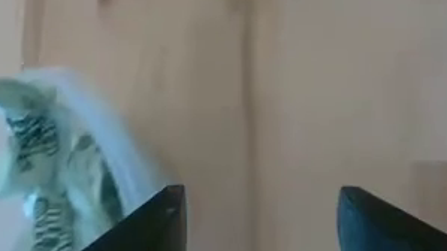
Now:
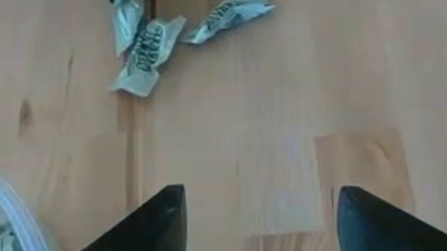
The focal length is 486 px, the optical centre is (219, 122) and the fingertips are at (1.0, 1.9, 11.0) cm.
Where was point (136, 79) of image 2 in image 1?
out of view
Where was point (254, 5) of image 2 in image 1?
out of view
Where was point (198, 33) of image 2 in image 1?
out of view
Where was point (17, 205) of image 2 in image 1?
[101, 113]
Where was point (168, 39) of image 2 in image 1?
out of view
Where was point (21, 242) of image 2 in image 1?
[110, 161]
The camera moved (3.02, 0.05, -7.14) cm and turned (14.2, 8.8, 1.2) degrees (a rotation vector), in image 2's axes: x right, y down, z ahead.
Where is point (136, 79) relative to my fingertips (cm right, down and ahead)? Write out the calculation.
In image 1: out of view, so can't triangulate
Depth ≈ 28.0 cm
Right of the camera = (x - centre x) * depth / focal length = (136 - 219) * 28.0 / 486 = -4.8 cm
Down from the camera = (y - centre y) * depth / focal length = (79 - 122) * 28.0 / 486 = -2.5 cm
From the fingertips = (right, down, depth) - fingertips = (-4.8, -2.5, 28.0) - (1.0, 1.9, 11.0) = (-5.8, -4.4, 17.0) cm
Is that point where the fingertips would close? no
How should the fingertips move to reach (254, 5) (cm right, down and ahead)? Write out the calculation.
In image 1: out of view, so can't triangulate
Depth ≈ 28.3 cm
Right of the camera = (x - centre x) * depth / focal length = (254 - 219) * 28.3 / 486 = 2.0 cm
Down from the camera = (y - centre y) * depth / focal length = (5 - 122) * 28.3 / 486 = -6.8 cm
From the fingertips = (right, down, depth) - fingertips = (2.0, -6.8, 28.3) - (1.0, 1.9, 11.0) = (1.0, -8.7, 17.3) cm
Is that point where the fingertips would close? no
